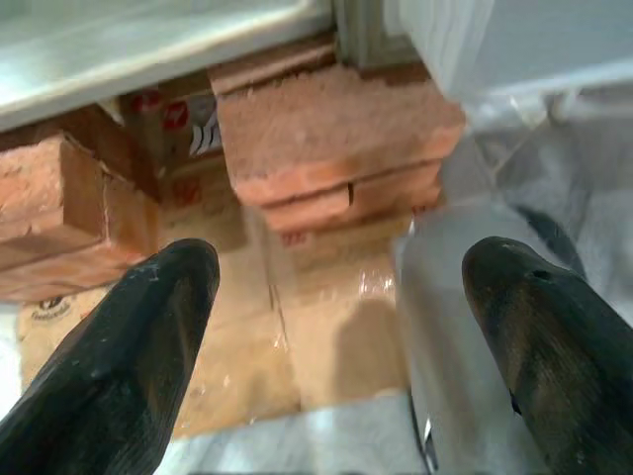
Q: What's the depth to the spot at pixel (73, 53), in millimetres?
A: The estimated depth of the spot at pixel (73, 53) from the camera is 343 mm.
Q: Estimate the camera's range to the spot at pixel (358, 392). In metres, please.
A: The depth of the spot at pixel (358, 392) is 0.491 m.
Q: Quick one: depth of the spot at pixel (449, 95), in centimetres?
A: Along the camera's viewing axis, the spot at pixel (449, 95) is 23.7 cm out.
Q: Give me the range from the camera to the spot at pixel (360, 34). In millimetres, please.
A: The camera is separated from the spot at pixel (360, 34) by 279 mm.
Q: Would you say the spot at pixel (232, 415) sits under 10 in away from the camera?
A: no
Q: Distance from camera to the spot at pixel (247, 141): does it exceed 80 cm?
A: no
